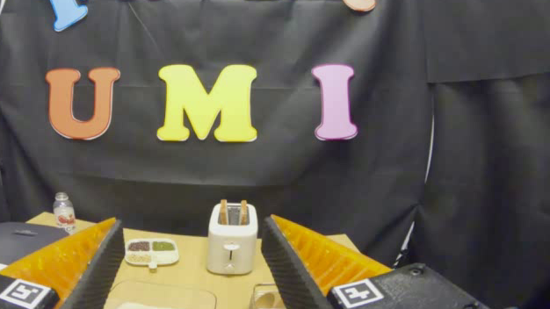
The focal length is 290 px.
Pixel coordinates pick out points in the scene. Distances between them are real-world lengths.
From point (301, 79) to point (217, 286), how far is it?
2.698 feet

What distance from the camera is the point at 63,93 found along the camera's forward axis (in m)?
0.82

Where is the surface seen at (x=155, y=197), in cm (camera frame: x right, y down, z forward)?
(-42.8, 19.3, 96.2)

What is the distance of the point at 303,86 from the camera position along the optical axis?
3.337ft

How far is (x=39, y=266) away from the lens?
0.07m

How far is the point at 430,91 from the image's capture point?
3.627 ft

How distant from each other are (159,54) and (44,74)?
0.49 m

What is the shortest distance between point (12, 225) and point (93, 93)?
0.66 metres

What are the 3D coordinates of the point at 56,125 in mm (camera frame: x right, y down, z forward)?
(-817, -103, 831)

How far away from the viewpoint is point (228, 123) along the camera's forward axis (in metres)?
0.99

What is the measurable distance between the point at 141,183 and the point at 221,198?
0.997 ft

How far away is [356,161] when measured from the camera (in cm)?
108.4

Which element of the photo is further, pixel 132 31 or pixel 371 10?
pixel 371 10

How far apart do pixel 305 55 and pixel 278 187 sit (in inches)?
22.14

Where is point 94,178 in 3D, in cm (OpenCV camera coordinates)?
(-66.4, 12.7, 90.4)

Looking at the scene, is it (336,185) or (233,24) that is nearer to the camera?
(233,24)

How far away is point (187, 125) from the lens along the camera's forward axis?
0.97 metres

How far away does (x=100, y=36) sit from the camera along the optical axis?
0.83 metres

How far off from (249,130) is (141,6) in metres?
0.69

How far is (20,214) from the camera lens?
846 mm

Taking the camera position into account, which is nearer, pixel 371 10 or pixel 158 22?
pixel 158 22
